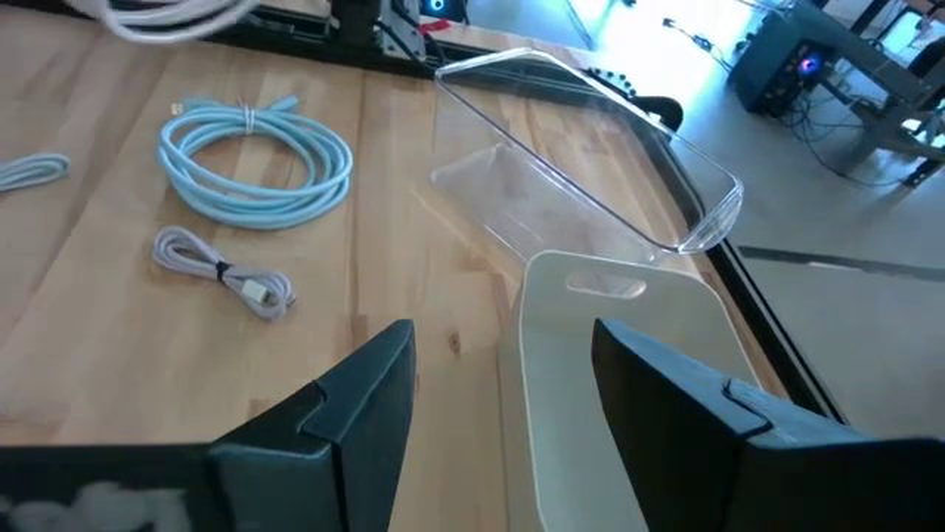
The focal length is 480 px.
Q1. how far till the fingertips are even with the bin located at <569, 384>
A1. 19 cm from the fingertips.

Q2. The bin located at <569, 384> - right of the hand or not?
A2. yes

